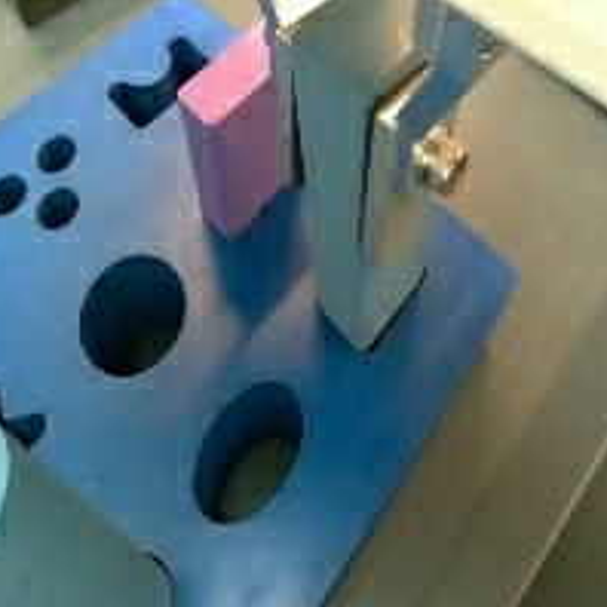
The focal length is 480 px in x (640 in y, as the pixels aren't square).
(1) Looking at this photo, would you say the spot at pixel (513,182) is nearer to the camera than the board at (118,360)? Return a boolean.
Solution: False
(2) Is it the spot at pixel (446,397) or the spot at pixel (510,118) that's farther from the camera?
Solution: spot at pixel (510,118)
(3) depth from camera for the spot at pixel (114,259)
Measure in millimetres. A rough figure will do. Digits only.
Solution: 207
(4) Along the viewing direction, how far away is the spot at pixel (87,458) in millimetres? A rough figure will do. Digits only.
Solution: 173
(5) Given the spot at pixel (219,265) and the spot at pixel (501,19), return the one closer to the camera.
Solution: spot at pixel (501,19)
